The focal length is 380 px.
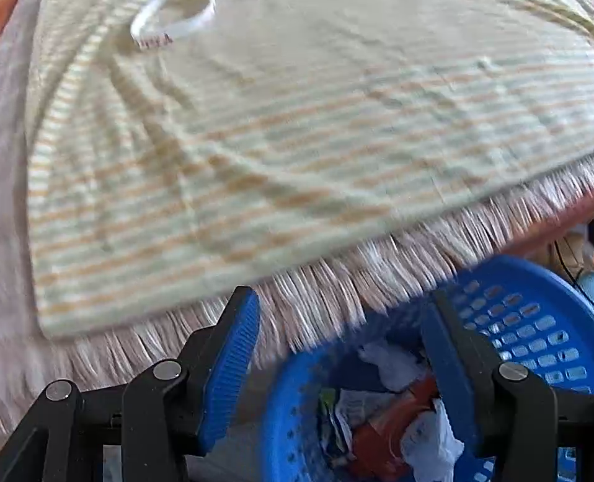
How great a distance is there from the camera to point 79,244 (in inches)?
7.48

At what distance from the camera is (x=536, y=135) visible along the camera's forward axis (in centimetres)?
20.0

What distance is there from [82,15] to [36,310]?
0.858ft

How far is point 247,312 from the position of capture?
10.6 centimetres

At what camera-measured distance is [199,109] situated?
21.3 centimetres

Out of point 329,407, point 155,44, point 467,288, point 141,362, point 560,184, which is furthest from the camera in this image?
point 329,407

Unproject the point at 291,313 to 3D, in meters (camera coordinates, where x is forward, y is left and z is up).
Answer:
(0.174, 0.003, -0.033)

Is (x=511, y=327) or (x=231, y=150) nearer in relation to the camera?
(x=231, y=150)

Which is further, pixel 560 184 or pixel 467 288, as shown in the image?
pixel 467 288

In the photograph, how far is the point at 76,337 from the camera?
17.4cm

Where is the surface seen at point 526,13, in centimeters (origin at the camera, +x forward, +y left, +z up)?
(24.6, -19.7, 19.6)

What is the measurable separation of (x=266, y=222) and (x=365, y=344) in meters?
0.277

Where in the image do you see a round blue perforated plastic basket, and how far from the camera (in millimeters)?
(540, 323), 252 millimeters

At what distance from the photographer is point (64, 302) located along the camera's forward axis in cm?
17.7

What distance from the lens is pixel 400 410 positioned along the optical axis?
1.303 feet

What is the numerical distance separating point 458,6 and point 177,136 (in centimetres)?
24.0

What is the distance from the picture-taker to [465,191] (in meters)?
0.188

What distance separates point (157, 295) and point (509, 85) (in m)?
0.253
